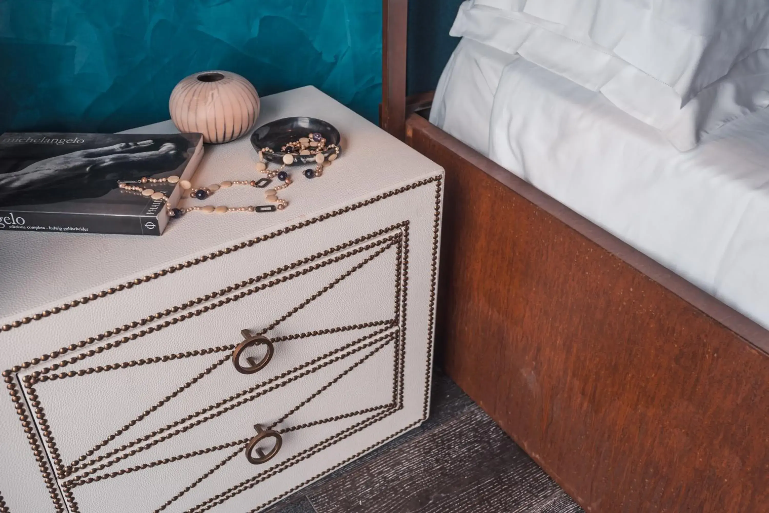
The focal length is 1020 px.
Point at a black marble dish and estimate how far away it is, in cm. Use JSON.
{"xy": [292, 134], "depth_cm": 142.9}
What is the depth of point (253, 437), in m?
1.39
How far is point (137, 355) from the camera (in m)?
1.21
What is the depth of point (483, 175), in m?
1.45
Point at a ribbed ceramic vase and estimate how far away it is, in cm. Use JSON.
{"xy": [214, 105], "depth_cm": 136.7}
